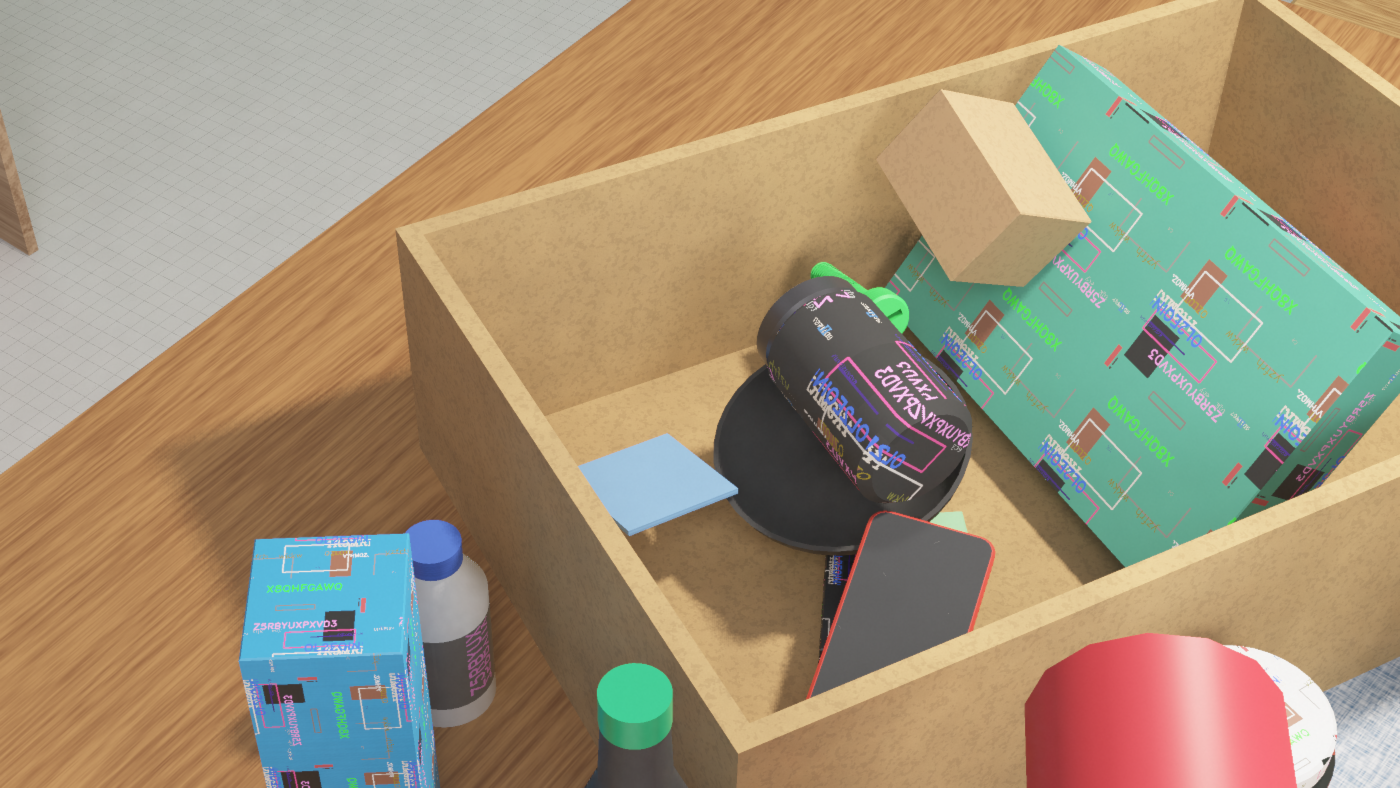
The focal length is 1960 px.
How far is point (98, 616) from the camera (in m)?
1.100
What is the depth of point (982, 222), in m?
1.119
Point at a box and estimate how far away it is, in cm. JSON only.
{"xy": [982, 190], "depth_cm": 111.9}
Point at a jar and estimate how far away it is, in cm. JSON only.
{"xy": [863, 390], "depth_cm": 103.6}
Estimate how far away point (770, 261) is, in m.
1.231
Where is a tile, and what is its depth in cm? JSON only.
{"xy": [654, 483], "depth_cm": 109.7}
